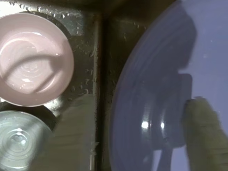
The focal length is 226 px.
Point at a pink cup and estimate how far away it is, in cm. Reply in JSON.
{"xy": [25, 59], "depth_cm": 32.8}
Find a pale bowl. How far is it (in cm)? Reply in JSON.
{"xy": [8, 148], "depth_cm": 35.2}
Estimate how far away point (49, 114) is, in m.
0.360
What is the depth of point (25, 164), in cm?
35.9
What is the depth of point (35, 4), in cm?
32.5
